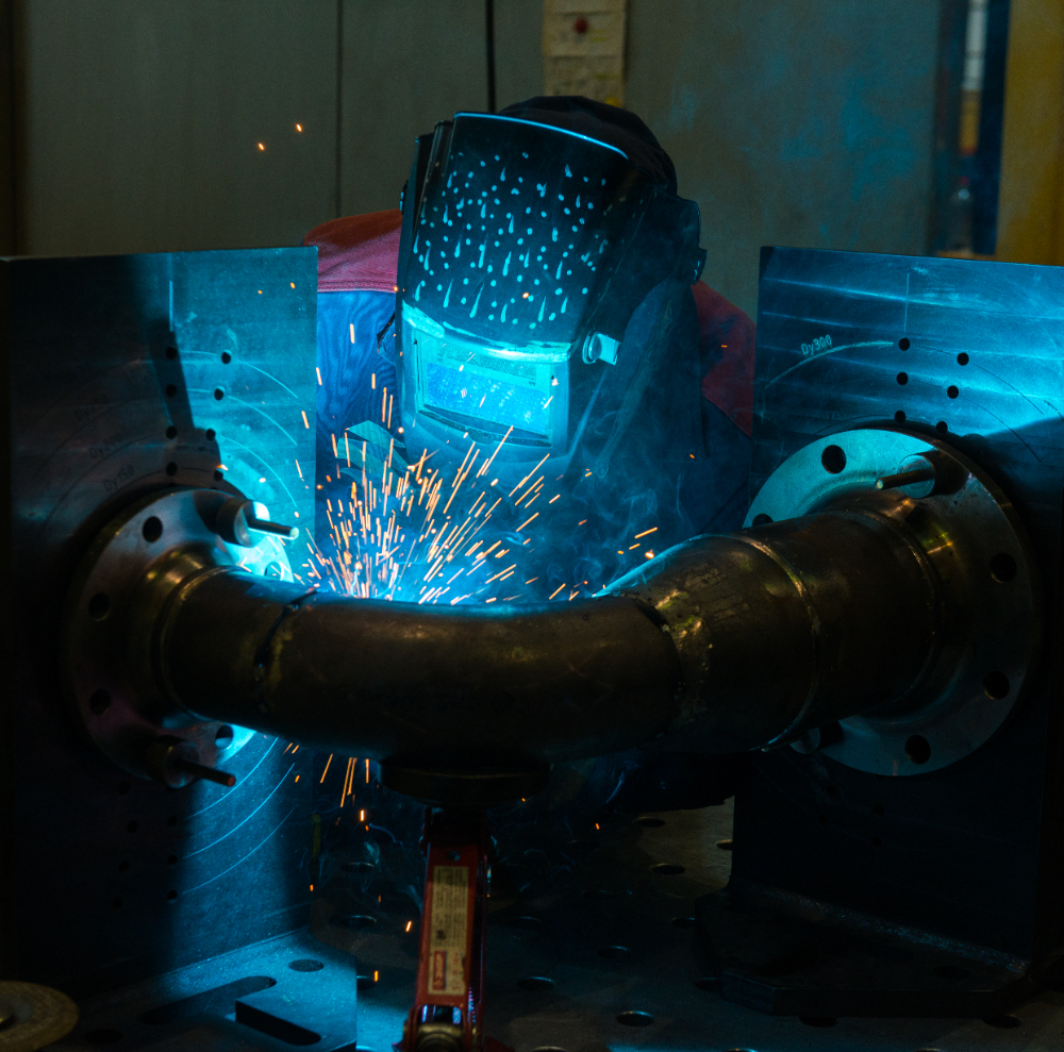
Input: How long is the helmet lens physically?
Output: About 0.12 meters
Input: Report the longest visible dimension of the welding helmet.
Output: About 0.33 meters
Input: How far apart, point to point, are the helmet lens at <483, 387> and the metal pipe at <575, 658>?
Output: About 0.44 meters
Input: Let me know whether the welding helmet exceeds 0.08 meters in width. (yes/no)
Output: Yes
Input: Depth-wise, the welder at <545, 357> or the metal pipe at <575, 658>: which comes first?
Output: The metal pipe
